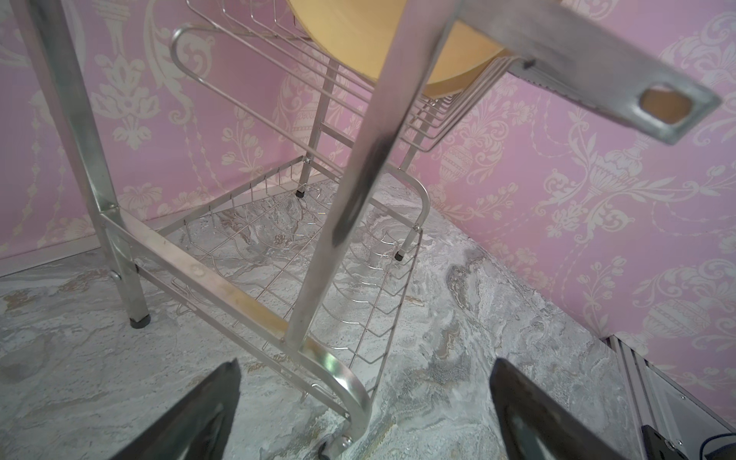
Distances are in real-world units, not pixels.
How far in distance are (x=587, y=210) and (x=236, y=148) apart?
2.376 ft

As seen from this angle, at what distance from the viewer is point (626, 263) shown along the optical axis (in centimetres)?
56.4

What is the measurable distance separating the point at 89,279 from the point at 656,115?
0.44m

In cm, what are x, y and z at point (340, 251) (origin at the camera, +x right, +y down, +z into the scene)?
(-1.1, 1.1, 11.5)

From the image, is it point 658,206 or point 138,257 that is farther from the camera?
point 658,206

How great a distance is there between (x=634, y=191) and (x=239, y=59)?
74.7 cm

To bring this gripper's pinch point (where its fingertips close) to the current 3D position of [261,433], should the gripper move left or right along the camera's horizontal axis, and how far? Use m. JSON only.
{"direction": "left", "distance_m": 0.098}

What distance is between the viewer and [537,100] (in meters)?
0.57

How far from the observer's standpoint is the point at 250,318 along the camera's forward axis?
0.530ft

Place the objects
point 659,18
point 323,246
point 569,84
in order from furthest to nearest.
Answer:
point 659,18 > point 323,246 > point 569,84

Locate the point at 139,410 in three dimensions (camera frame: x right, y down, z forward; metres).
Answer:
(-0.196, 0.150, 0.224)

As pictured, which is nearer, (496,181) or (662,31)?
(662,31)

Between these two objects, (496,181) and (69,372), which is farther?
(496,181)

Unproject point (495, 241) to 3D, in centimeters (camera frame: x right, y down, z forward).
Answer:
(35.5, 4.0, 70.6)

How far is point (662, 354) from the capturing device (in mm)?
575

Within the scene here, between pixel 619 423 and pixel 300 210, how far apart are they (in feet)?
2.10

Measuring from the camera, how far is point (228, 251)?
0.37 m

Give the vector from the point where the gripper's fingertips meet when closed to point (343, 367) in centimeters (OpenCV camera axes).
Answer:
(-1.3, 3.3, 7.1)

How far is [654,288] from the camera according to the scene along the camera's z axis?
55.0 cm

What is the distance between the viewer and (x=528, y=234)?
25.82 inches

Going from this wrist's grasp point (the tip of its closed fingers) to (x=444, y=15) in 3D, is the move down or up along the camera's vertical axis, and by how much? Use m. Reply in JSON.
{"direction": "up", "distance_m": 0.100}

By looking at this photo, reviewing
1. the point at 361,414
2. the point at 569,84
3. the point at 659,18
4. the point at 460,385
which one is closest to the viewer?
the point at 569,84

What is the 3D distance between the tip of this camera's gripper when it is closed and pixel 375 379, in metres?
0.26

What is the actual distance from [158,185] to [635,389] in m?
0.90

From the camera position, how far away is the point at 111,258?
7.92 inches

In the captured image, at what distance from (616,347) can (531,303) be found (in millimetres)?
219

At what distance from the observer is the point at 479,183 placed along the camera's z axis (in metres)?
0.69
